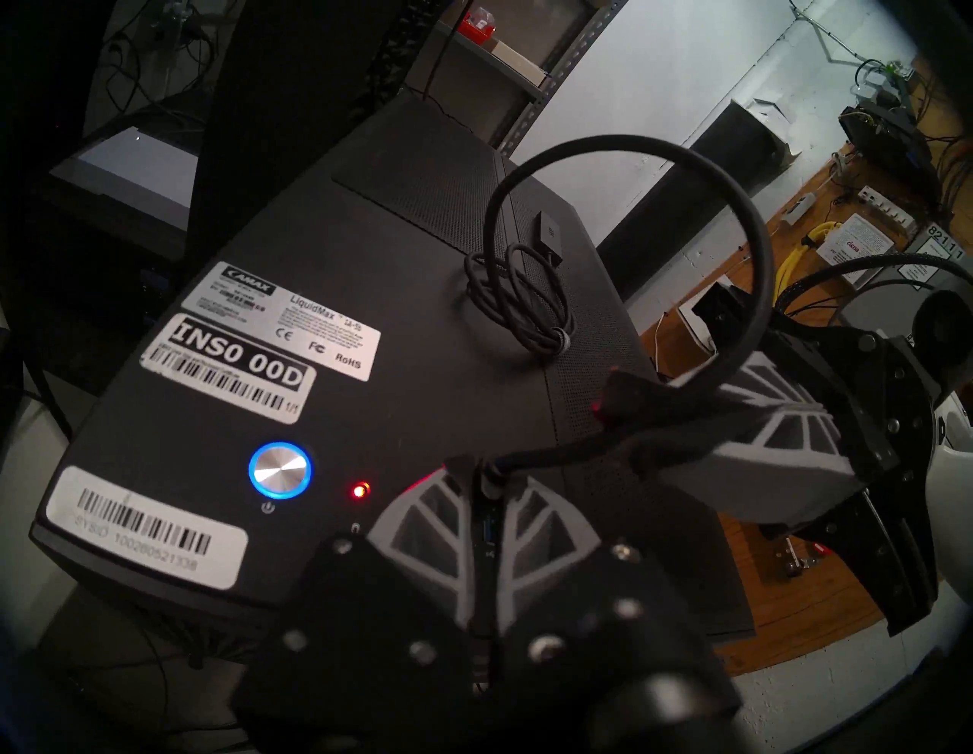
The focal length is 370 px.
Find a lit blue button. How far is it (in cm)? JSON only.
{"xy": [280, 469], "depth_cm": 10.2}
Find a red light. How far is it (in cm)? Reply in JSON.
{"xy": [360, 491], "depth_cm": 11.3}
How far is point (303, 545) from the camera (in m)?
0.094
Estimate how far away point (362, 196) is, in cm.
22.9
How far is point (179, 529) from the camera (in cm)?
7.8
